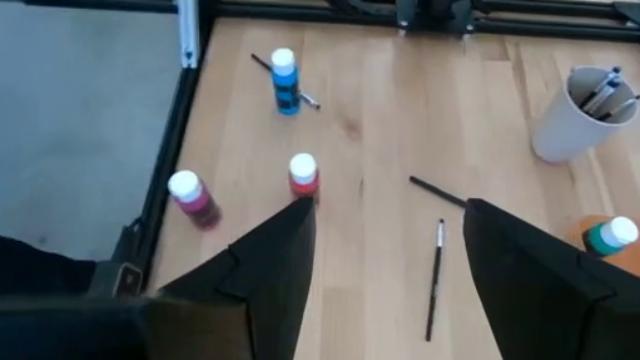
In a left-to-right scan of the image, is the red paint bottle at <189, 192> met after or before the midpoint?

Before.

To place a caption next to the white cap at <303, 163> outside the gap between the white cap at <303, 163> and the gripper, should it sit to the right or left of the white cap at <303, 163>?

Left.

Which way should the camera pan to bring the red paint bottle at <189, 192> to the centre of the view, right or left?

Left.

